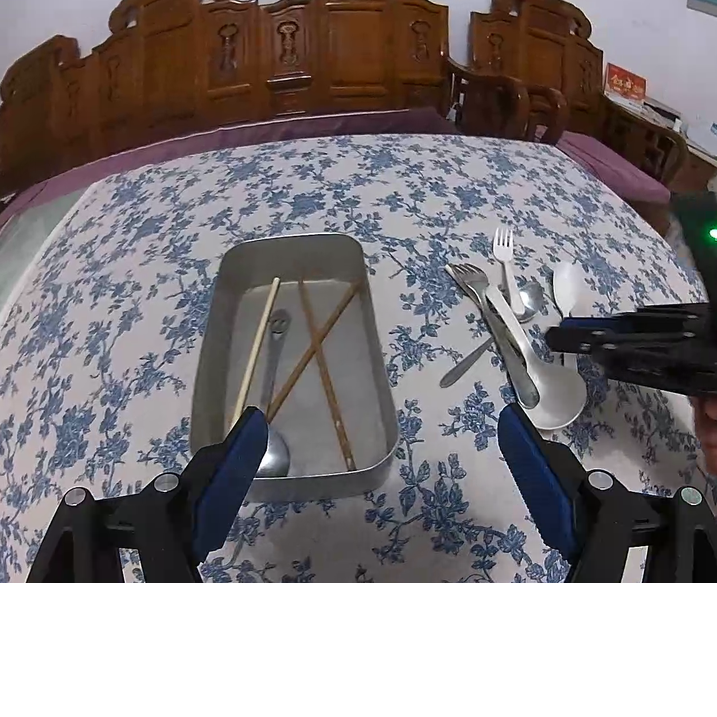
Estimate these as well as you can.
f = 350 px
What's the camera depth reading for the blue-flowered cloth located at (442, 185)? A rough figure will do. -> 20 inches
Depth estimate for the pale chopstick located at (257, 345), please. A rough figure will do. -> 11 inches
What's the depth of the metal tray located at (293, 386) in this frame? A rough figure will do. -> 10 inches
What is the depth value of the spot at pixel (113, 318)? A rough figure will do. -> 12 inches
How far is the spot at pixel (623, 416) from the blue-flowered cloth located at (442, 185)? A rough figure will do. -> 16 inches
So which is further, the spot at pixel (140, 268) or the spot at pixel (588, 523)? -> The spot at pixel (140, 268)
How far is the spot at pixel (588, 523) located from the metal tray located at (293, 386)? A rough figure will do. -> 9 inches
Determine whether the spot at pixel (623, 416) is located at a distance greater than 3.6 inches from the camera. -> Yes
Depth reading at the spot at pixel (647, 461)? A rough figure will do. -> 8 inches
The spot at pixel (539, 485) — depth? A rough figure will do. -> 3 inches
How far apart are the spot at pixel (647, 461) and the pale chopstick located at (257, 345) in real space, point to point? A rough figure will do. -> 14 inches
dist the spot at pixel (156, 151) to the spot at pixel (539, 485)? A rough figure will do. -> 52 inches
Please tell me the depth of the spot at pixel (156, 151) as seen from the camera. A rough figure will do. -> 40 inches
